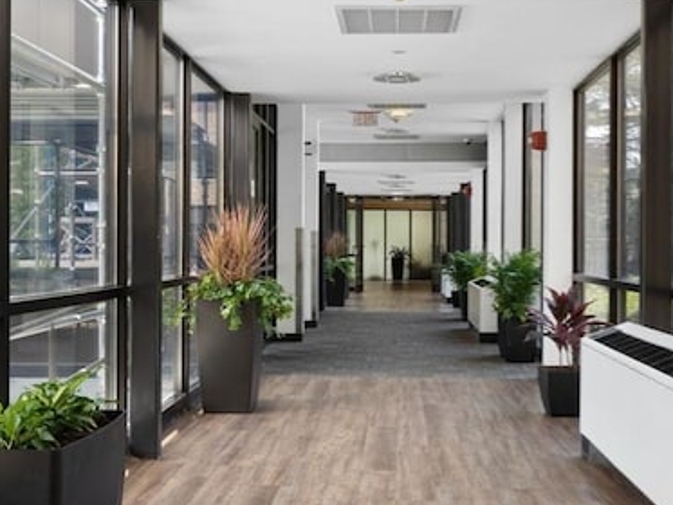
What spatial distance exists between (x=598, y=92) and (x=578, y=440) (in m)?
2.89

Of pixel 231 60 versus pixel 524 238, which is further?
pixel 524 238

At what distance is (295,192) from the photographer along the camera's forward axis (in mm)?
10721

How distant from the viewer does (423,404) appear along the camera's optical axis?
22.3 feet

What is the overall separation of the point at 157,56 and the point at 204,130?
8.37 ft

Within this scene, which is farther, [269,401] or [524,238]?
[524,238]

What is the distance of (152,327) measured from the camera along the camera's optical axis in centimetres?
521

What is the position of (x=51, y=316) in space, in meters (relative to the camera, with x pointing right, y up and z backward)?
(-1.33, -0.30, -4.31)

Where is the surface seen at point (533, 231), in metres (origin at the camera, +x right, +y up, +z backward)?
(2.12, 0.22, -9.76)

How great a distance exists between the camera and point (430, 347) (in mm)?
10304

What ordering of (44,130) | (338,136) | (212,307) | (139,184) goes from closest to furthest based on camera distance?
(44,130), (139,184), (212,307), (338,136)

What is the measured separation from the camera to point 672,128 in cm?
482

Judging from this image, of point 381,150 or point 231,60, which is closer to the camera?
point 231,60

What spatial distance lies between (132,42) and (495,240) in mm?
6869

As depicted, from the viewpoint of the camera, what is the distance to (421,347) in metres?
10.3

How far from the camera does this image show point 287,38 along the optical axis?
6.13m

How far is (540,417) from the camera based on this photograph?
20.7 feet

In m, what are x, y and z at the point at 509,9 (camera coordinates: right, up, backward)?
(1.00, 1.40, -5.22)

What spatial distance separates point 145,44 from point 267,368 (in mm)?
4177

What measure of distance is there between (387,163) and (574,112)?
23.0ft

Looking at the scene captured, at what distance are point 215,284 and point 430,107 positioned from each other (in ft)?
14.3

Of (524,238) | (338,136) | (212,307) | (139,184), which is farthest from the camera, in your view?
(338,136)

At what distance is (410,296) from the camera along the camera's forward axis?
19791 millimetres
